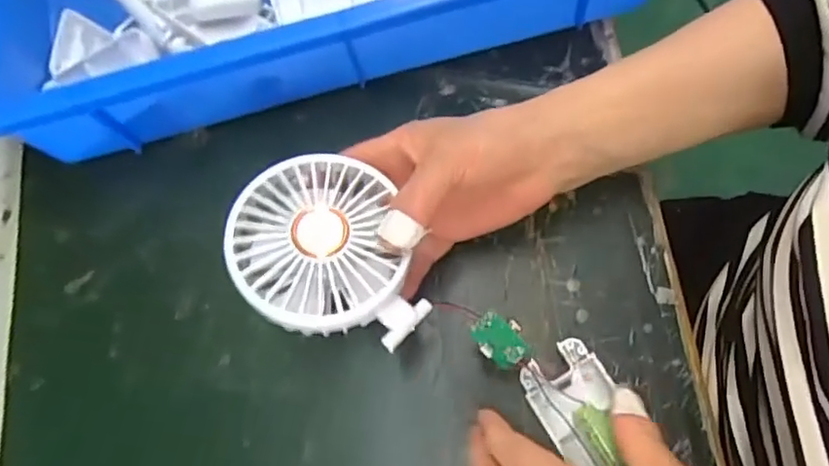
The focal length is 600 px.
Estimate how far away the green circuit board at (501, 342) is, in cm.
31.1
